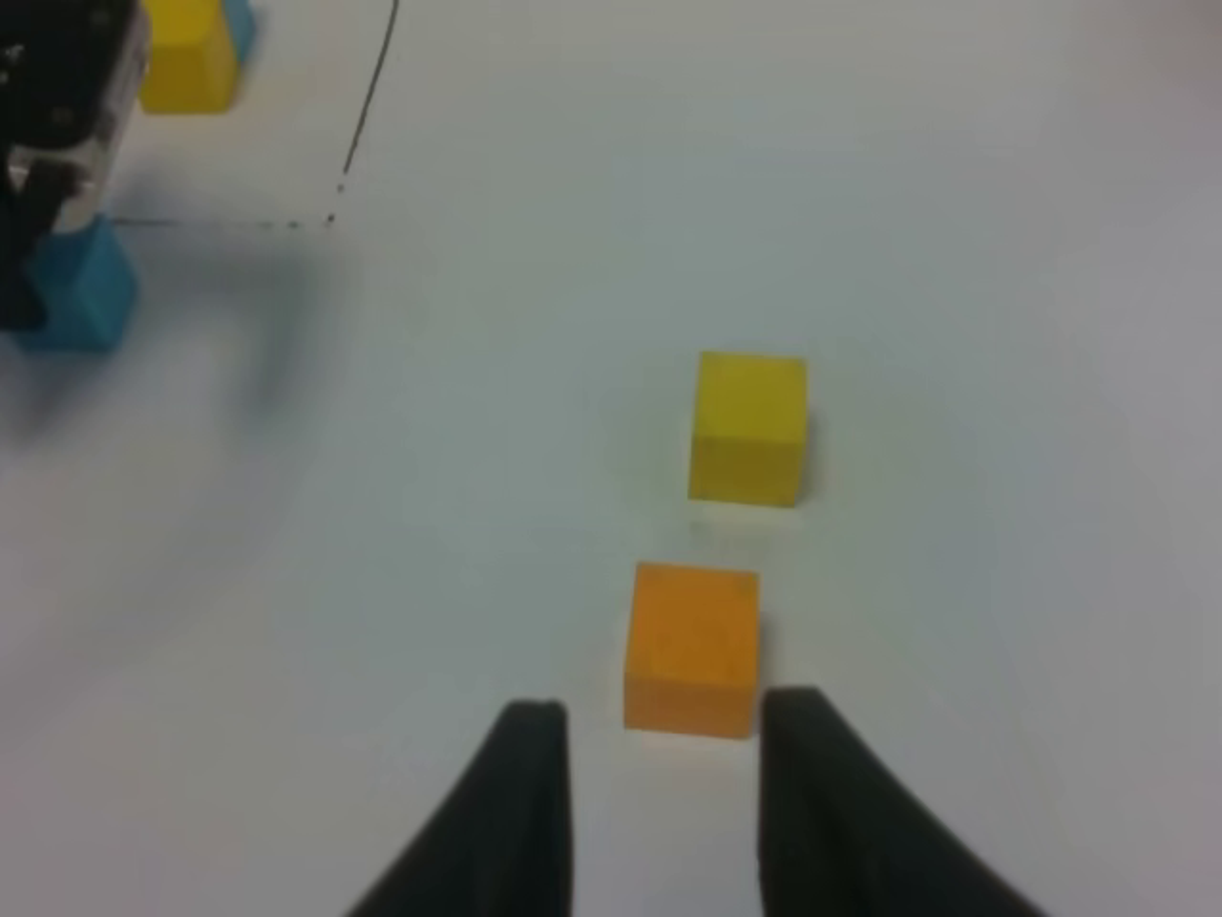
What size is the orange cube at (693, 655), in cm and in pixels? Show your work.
Physical size: about 5.3 cm
Opposite edges: (686, 732), (701, 569)
Size in pixels = sqrt((701 - 686)^2 + (732 - 569)^2) = 164 px
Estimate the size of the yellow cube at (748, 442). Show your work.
Physical size: about 5.6 cm
Opposite edges: (744, 503), (756, 354)
Size in pixels = sqrt((756 - 744)^2 + (503 - 354)^2) = 149 px
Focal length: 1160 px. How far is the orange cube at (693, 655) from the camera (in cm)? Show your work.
Distance from the camera = focal length * physical size / size in pixels = 1160 * 5.3 / 164 = 37.5 cm
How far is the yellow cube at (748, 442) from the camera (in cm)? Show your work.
Distance from the camera = focal length * physical size / size in pixels = 1160 * 5.6 / 149 = 43.6 cm
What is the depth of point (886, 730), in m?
0.38
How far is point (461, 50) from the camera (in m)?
0.63
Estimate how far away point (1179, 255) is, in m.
0.53
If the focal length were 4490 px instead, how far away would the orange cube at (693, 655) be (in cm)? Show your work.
Distance from the camera = focal length * physical size / size in pixels = 4490 * 5.3 / 164 = 145.1 cm
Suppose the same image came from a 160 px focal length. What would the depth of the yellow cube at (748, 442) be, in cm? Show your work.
Distance from the camera = focal length * physical size / size in pixels = 160 * 5.6 / 149 = 6.0 cm
